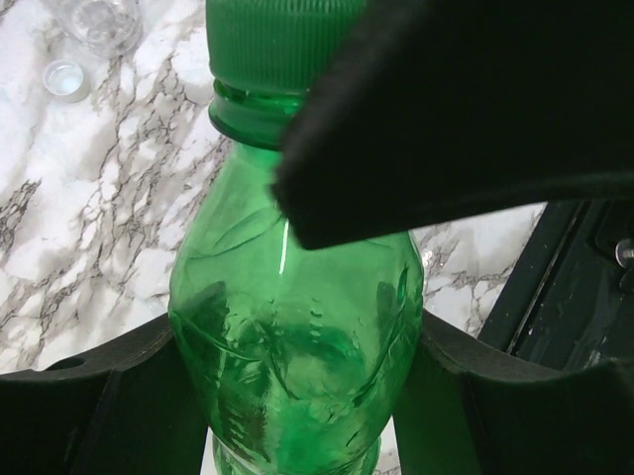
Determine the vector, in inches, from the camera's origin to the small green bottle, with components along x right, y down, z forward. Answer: (-0.2, 0.7, 2.8)
